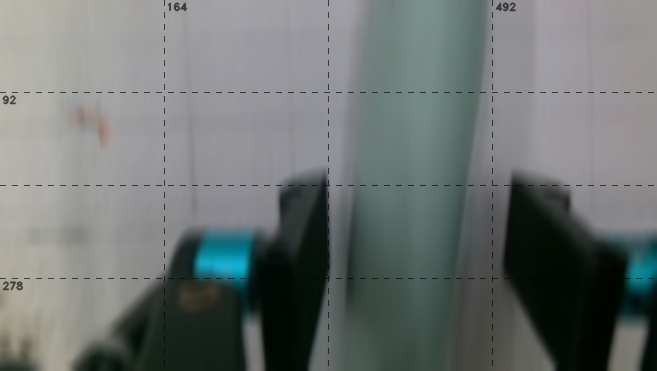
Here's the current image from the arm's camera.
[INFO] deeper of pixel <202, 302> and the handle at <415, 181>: the handle at <415, 181>
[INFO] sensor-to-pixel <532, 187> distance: 8.4 cm
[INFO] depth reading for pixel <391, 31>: 9.5 cm
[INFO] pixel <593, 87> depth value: 10.5 cm
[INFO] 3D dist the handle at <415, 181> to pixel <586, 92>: 5.0 cm
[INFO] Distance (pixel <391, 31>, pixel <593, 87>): 5.1 cm
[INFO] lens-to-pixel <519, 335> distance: 10.7 cm
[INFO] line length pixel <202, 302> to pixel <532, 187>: 6.0 cm
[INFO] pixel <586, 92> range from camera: 10.5 cm
